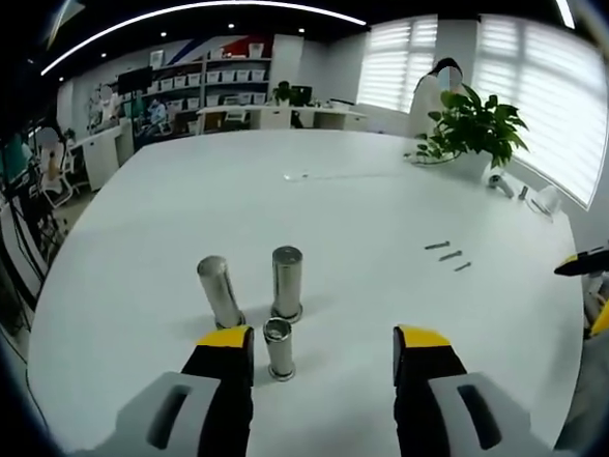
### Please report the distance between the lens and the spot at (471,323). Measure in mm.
157 mm

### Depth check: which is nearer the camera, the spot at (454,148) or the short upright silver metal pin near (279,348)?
The short upright silver metal pin near (279,348)

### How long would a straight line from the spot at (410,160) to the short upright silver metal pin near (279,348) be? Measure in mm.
753 mm

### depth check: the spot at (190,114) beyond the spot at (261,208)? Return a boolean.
True

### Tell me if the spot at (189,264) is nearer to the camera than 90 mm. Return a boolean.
False

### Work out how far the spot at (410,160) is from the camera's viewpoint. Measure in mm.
674 mm

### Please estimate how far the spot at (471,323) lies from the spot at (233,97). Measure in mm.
5239 mm

